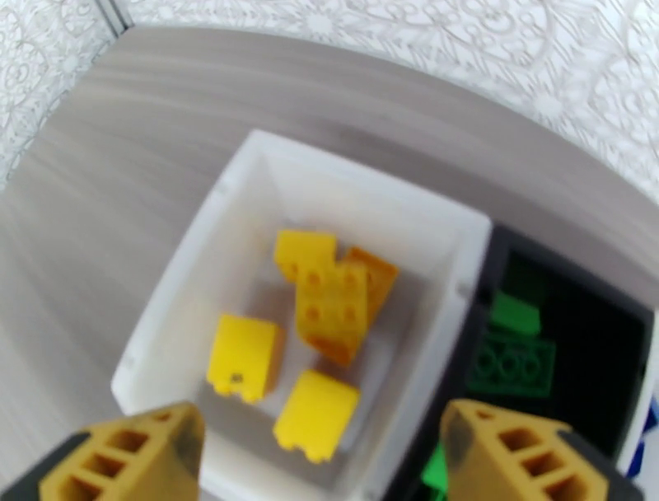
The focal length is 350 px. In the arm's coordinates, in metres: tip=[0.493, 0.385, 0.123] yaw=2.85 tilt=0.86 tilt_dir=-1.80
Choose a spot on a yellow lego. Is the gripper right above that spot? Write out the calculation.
Yellow lego: pixel (314, 418)
Going straight down, the gripper lands at: (345, 408)
Gap right in the image ≈ -0.015 m
Gap up in the image ≈ -0.006 m
Image right, in the arm's axes = (cos(yaw), sin(yaw)) = (cos(2.85), sin(2.85)) = (-0.958, 0.287)
Image up, in the arm's axes = (-sin(yaw), cos(yaw)) = (-0.287, -0.958)
Move = gap right × image right + gap up × image up = -0.015 × (-0.958, 0.287) + (-0.006) × (-0.287, -0.958) = (0.016, 0.001) m
New position = tip + move = (0.493, 0.385) + (0.016, 0.001) = (0.509, 0.386) m
Distance to move = √(0.016² + 0.001²) = 0.016 m
Lined up (within 0.02 m)? 0.016 < 0.02, so yes
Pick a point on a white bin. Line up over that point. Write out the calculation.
White bin: pixel (280, 183)
Going straight down, the gripper lands at: (345, 408)
Gap right in the image ≈ -0.030 m
Gap up in the image ≈ 0.112 m
Image right, in the arm's axes = (cos(yaw), sin(yaw)) = (cos(2.85), sin(2.85)) = (-0.958, 0.287)
Image up, in the arm's axes = (-sin(yaw), cos(yaw)) = (-0.287, -0.958)
Move = gap right × image right + gap up × image up = -0.030 × (-0.958, 0.287) + 0.112 × (-0.287, -0.958) = (-0.003, -0.116) m
New position = tip + move = (0.493, 0.385) + (-0.003, -0.116) = (0.490, 0.269) m
Distance to move = √((-0.003)² + (-0.116)²) = 0.116 m
Already lined up (within 0.02 m)? 0.116 ≥ 0.02, so no
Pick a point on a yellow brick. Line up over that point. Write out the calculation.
Yellow brick: pixel (298, 249)
Going straight down, the gripper lands at: (345, 408)
Gap right in the image ≈ -0.024 m
Gap up in the image ≈ 0.083 m
Image right, in the arm's axes = (cos(yaw), sin(yaw)) = (cos(2.85), sin(2.85)) = (-0.958, 0.287)
Image up, in the arm's axes = (-sin(yaw), cos(yaw)) = (-0.287, -0.958)
Move = gap right × image right + gap up × image up = -0.024 × (-0.958, 0.287) + 0.083 × (-0.287, -0.958) = (-0.001, -0.086) m
New position = tip + move = (0.493, 0.385) + (-0.001, -0.086) = (0.492, 0.299) m
Distance to move = √((-0.001)² + (-0.086)²) = 0.086 m
Already lined up (within 0.02 m)? 0.086 ≥ 0.02, so no
